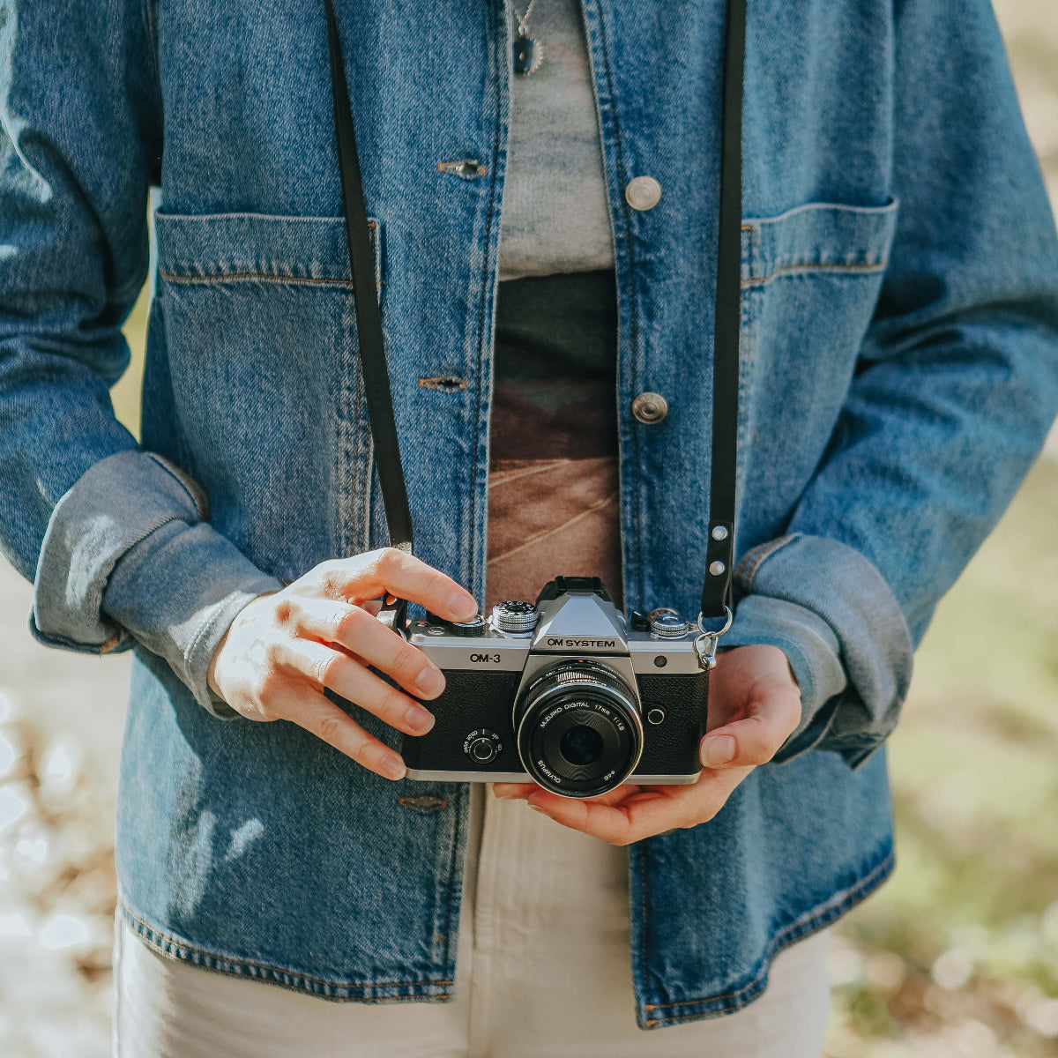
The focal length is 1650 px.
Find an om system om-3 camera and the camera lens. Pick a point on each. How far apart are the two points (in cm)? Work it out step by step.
Om system om-3 camera: at (564, 695), depth: about 71.9 cm
Camera lens: at (578, 729), depth: about 72.0 cm
Difference across the image: about 1.6 cm
Depth difference = 72.0 - 71.9 = 0.1 cm
Straight-line distance = sqrt(difference across the image^2 + depth difference^2) = sqrt(1.6^2 + 0.1^2) = 1.6 cm
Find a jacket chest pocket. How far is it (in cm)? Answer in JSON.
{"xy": [269, 376], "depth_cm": 77.3}
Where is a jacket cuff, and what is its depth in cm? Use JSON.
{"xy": [141, 569], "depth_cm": 75.5}
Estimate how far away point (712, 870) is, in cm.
77.9
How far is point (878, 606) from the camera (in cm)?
79.0
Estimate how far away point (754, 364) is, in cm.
78.8
